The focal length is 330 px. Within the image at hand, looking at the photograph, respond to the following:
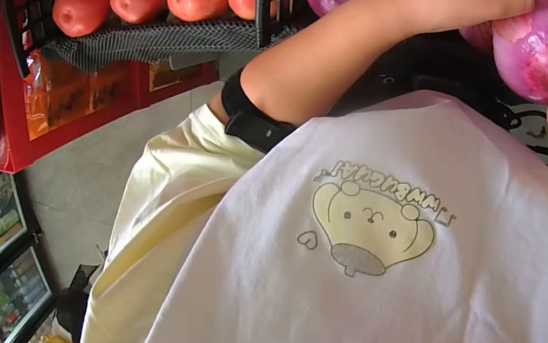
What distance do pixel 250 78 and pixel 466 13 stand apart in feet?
0.49

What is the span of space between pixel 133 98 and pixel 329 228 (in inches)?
31.34

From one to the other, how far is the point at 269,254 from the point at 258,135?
10.9 cm

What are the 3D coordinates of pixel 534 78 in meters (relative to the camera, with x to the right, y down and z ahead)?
(0.171, -0.067, 0.168)

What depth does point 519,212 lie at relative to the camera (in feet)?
0.49

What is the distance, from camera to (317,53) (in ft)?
0.67

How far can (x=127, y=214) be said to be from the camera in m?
0.25

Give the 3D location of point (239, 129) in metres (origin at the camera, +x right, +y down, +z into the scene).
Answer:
(-0.025, -0.029, 0.236)

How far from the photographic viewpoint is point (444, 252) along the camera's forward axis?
14.3 cm

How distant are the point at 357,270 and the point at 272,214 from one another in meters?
0.05

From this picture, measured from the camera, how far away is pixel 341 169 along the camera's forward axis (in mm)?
168

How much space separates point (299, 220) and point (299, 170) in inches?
1.14

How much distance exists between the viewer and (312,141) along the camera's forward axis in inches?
7.39

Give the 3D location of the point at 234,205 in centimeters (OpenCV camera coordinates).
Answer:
(-2.1, 1.7, 17.6)

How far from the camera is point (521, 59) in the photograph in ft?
0.56

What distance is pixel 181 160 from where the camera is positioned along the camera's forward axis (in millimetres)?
245

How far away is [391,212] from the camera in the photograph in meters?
0.15
